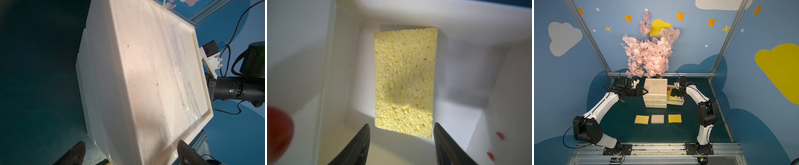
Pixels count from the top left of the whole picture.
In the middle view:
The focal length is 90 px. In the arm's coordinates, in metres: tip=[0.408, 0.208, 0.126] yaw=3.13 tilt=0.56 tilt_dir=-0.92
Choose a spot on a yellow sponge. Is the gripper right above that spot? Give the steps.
Yellow sponge: pixel (404, 80)
Where the gripper would land: (405, 122)
Offset right in the picture: about -0.001 m
Offset up in the picture: about 0.049 m
Picture right, in the arm's axes = (cos(yaw), sin(yaw)) = (cos(3.13), sin(3.13)) = (-1.000, 0.012)
Picture up, in the arm's axes = (-sin(yaw), cos(yaw)) = (-0.012, -1.000)
Move = offset right * picture right + offset up * picture up = -0.001 * (-1.000, 0.012) + 0.049 * (-0.012, -1.000) = (0.000, -0.049) m
New position = tip + move = (0.408, 0.208) + (0.000, -0.049) = (0.408, 0.159) m
Distance to move = sqrt(0.000^2 + (-0.049)^2) = 0.049 m
Lined up (within 0.02 m)? 0.049 >= 0.02, so no
